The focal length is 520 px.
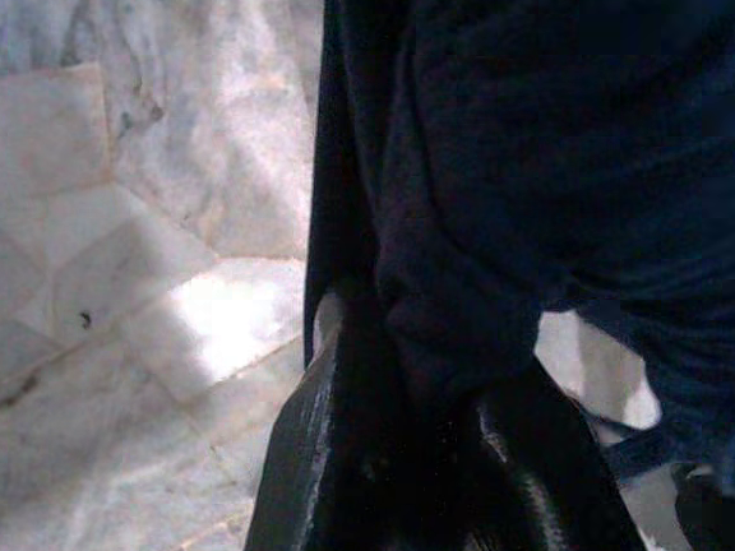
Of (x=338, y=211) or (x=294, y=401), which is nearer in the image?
(x=294, y=401)

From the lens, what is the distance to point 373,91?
0.08 m

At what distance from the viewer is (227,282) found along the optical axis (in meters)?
0.75

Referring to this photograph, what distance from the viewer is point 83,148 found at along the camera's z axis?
2.604 ft

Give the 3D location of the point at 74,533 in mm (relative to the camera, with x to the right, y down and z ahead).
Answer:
(-385, 340, 687)

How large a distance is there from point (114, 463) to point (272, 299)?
0.30m

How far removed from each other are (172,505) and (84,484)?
124mm

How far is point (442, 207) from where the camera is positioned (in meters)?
0.06

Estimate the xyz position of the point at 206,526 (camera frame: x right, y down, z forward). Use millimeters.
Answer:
(-212, 330, 683)

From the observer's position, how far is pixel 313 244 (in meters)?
0.11

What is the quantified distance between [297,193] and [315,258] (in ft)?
2.21

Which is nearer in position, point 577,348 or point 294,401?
point 294,401

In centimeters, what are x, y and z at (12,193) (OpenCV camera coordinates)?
(-53.5, -12.4, 79.2)

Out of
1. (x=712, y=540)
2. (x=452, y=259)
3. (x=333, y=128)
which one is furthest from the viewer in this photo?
(x=712, y=540)

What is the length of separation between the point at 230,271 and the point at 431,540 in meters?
0.72

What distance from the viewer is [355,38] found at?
77 millimetres

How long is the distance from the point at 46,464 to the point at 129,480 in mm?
117

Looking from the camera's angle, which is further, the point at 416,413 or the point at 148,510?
the point at 148,510

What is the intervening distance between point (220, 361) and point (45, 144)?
1.423 feet

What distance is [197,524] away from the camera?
2.242ft

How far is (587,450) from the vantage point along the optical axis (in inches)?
2.18

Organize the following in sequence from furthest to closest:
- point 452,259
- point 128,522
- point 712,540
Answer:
point 128,522 > point 712,540 > point 452,259

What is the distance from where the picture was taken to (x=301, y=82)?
2.609 ft
